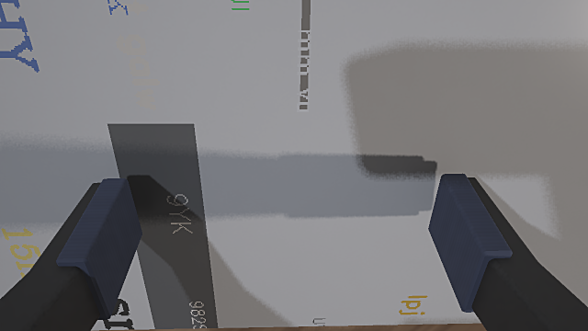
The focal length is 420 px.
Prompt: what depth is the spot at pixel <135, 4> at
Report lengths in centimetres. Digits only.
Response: 8.6

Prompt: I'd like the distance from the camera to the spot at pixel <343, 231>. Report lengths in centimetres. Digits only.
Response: 11.8

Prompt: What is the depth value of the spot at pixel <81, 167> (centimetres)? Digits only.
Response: 10.5

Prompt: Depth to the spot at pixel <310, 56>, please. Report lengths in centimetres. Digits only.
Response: 9.3

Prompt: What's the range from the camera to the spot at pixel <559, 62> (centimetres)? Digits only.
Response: 9.5

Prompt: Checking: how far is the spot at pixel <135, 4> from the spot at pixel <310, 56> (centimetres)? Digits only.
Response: 3.7

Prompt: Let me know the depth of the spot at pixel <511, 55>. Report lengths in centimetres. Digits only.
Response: 9.4

